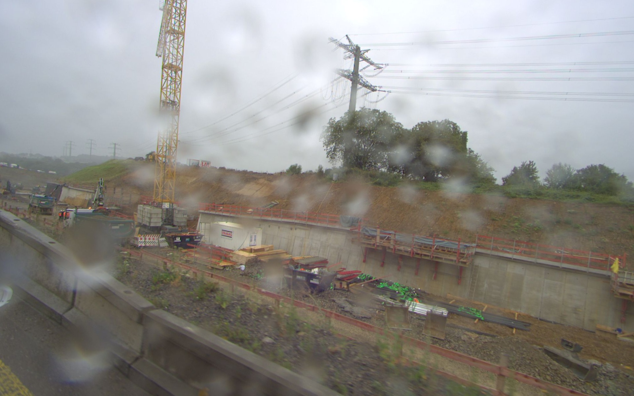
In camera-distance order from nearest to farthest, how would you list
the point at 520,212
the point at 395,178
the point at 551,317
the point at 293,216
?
1. the point at 551,317
2. the point at 520,212
3. the point at 293,216
4. the point at 395,178

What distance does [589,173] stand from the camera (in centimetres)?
5290

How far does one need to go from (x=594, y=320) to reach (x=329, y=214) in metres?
24.0

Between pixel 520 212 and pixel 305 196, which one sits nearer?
pixel 520 212

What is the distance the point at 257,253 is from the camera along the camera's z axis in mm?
32796

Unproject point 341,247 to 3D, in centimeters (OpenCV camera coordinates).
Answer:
(256, 428, 3599)

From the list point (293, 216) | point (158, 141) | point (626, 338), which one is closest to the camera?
point (626, 338)

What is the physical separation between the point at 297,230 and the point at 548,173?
5376 centimetres

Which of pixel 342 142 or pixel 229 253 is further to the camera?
pixel 342 142

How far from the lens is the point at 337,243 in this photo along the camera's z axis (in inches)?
1432

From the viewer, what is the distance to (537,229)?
30873 mm

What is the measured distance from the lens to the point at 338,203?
44738 millimetres

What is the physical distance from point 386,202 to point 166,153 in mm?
27013

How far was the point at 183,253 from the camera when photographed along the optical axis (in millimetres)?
31683

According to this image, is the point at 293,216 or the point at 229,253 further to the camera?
the point at 293,216

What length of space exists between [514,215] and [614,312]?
39.5 ft

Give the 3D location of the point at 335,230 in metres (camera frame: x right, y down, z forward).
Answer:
(1.94, 2.58, 36.85)

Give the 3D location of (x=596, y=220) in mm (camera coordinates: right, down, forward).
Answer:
(25861, 1268, 30301)

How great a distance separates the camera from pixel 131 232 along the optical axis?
101ft

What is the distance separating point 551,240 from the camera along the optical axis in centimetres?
2912

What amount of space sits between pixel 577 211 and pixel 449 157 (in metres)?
22.0

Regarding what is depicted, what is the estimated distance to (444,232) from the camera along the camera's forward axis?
3308cm

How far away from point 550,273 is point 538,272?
766 millimetres
